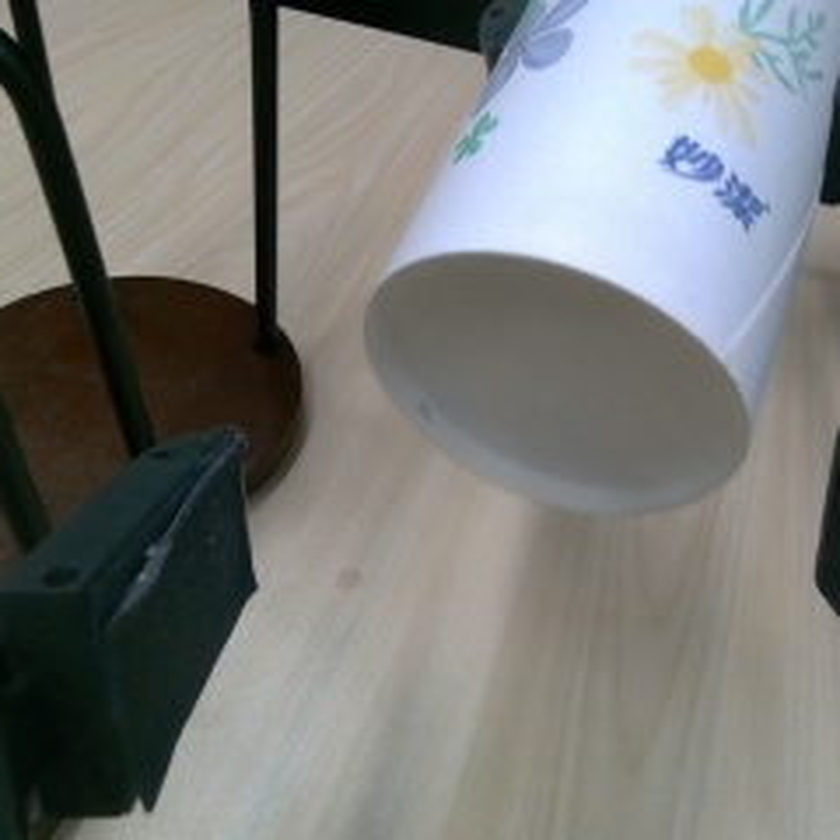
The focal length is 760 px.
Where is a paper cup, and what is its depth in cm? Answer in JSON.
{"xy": [572, 323], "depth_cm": 9.0}
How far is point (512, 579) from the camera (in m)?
0.20
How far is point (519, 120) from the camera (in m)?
0.10
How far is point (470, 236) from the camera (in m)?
0.09
